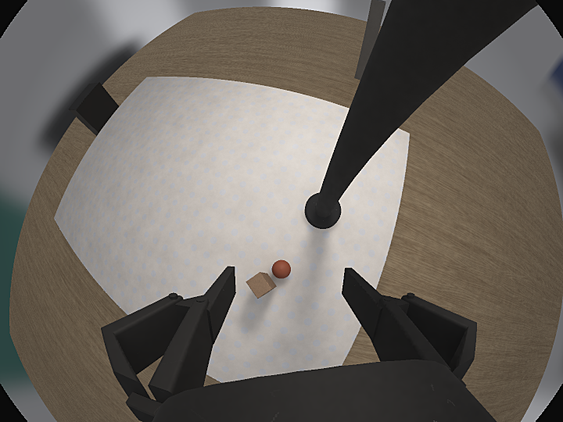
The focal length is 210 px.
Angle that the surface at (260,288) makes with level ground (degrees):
0
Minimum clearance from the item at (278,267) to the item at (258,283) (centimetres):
1.1
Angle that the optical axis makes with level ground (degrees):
71
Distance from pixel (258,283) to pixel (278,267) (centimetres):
8.6
